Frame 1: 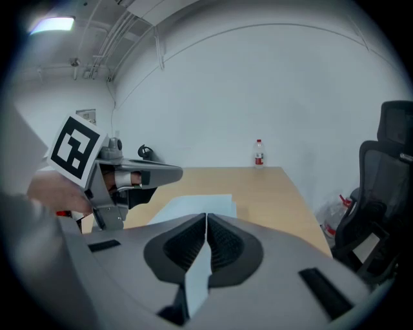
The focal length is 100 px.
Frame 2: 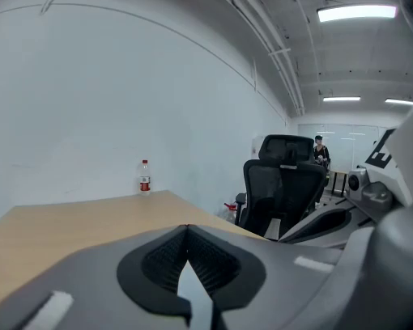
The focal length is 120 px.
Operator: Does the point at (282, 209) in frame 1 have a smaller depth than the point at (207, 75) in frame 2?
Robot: Yes
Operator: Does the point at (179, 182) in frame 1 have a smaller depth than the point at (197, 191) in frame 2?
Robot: Yes
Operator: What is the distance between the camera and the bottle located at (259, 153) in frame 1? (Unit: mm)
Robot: About 693 millimeters
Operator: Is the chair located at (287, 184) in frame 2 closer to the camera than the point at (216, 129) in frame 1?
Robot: Yes
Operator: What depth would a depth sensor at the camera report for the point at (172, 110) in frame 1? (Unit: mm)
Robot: About 949 millimeters
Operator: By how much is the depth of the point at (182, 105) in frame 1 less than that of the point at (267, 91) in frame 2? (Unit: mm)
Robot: 1444 millimeters
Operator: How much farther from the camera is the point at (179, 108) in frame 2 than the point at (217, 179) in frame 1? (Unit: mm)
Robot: 232 millimeters
